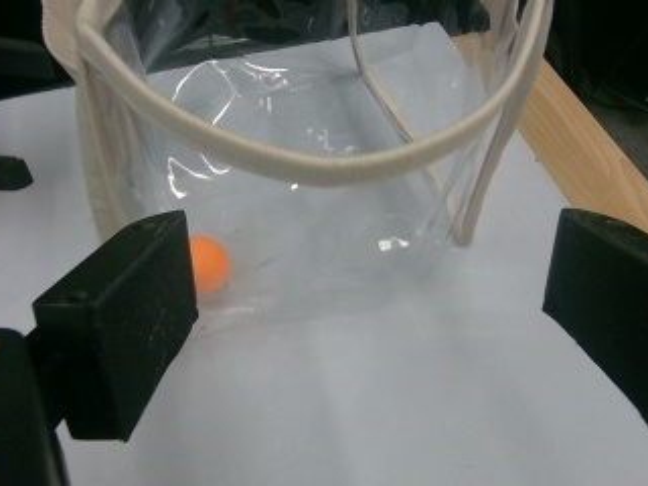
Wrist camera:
How far are the point at [630, 310] and the point at [373, 71] from each other?
[1] 3.4 inches [2] 32.2 inches [3] 7.2 inches [4] 15.2 inches

4

need distance the point at [600, 193] to the point at [636, 160]
[1] 83.8 inches [2] 45.2 inches [3] 24.4 inches

2

Is the camera more than 9 inches away from the point at [359, 373]?
[1] No [2] Yes

2

So how far away from us is the point at [600, 193] in this picture?
[1] 31.7 inches [2] 15.1 inches

2

Which is closer to where the photo was taken from, the point at [320, 59] or the point at [630, 310]?
[1] the point at [630, 310] [2] the point at [320, 59]

1

Does the camera see the point at [373, 71] from a shorter distance than the point at [353, 389]?
[1] Yes [2] No

2

What distance separates the point at [636, 160] from the camera?
[1] 77.1 inches [2] 50.3 inches [3] 32.8 inches

2

